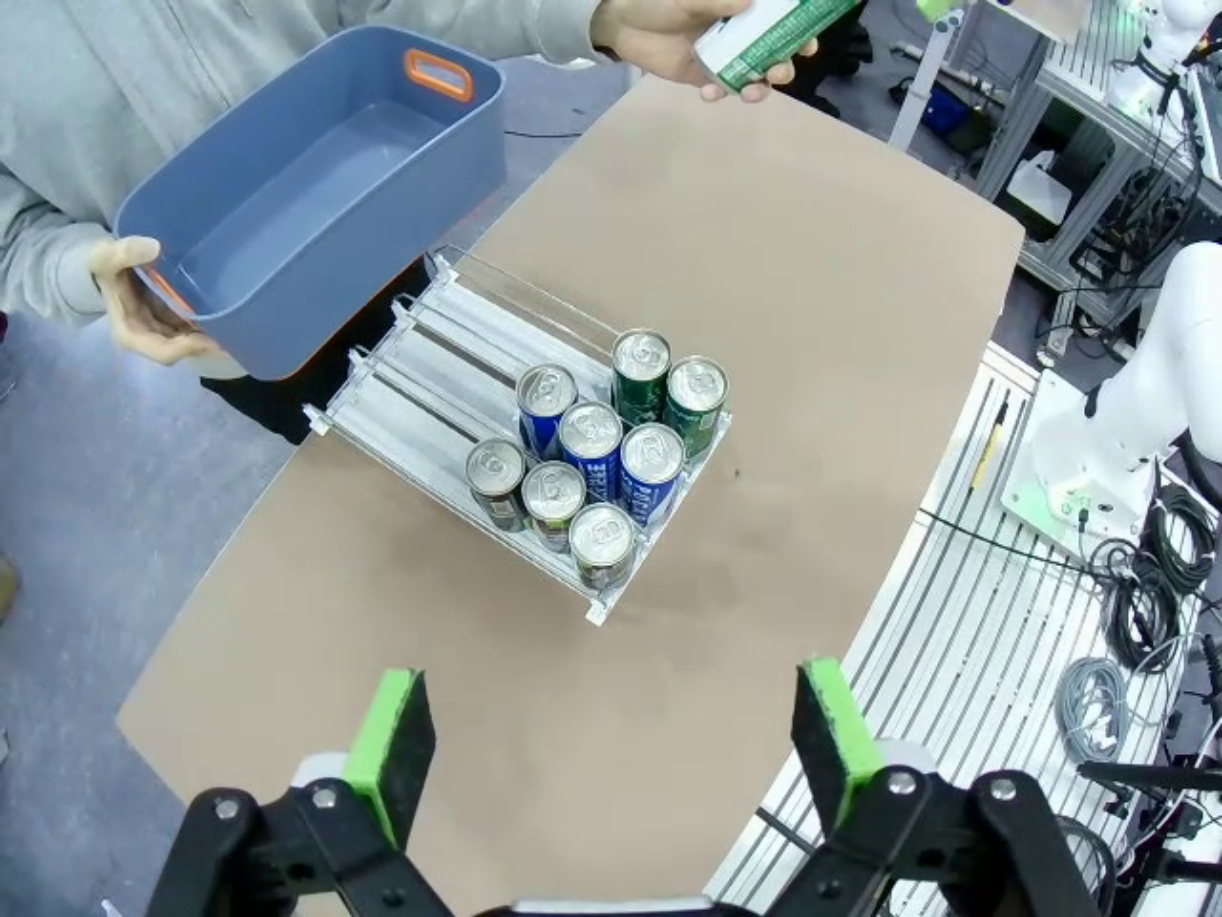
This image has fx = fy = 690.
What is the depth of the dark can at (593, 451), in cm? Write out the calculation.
Real size ≈ 4.3 cm
Edges: (564, 451), (617, 451)
Size in the image = 617 − 564 = 53 px
Distance from the camera = focal length × real size / size in the image = 690 × 4.3 / 53 = 56.0 cm
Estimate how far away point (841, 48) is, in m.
2.060
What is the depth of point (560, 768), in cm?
58.9
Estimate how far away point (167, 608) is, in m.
1.488
